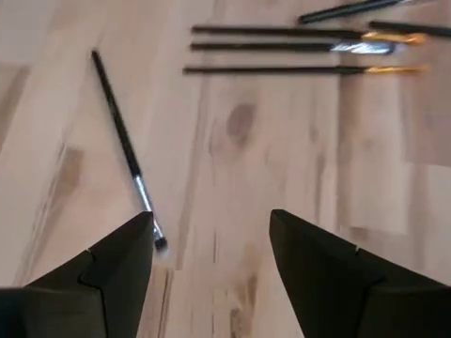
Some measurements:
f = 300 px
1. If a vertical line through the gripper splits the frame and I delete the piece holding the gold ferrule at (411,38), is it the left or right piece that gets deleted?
right
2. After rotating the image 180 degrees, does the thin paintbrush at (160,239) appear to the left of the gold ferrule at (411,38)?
no
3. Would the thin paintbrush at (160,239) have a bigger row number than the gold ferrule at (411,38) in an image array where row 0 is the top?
yes
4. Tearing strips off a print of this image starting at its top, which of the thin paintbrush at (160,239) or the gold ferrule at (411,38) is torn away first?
the gold ferrule
